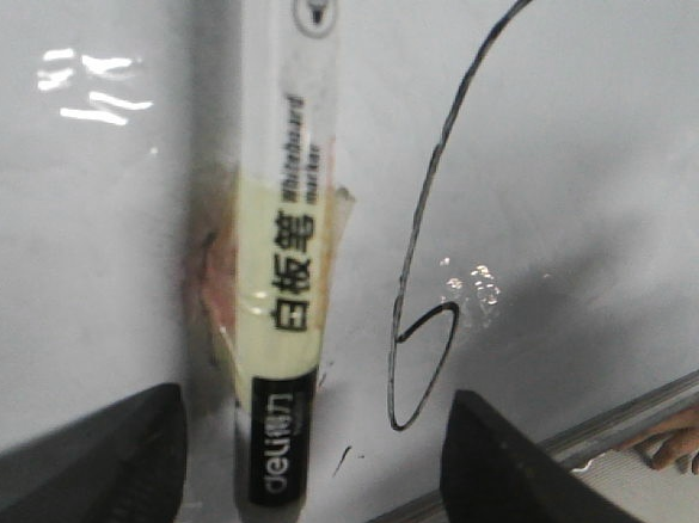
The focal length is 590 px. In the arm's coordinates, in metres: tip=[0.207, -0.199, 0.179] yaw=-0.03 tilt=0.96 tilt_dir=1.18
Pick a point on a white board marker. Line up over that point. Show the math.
White board marker: pixel (280, 297)
Going straight down, the gripper lands at: (313, 431)
Gap right in the picture ~ -0.018 m
Gap up in the picture ~ 0.017 m
Picture right, in the arm's axes = (cos(yaw), sin(yaw)) = (cos(-0.03), sin(-0.03)) = (1.000, -0.030)
Picture up, in the arm's axes = (-sin(yaw), cos(yaw)) = (0.030, 1.000)
Move = gap right * picture right + gap up * picture up = -0.018 * (1.000, -0.030) + 0.017 * (0.030, 1.000) = (-0.017, 0.018) m
New position = tip + move = (0.207, -0.199) + (-0.017, 0.018) = (0.190, -0.181) m
Length of the move = sqrt((-0.017)**2 + 0.018**2) = 0.025 m
Lined up already (within 0.02 m)? 0.025 >= 0.02, so no
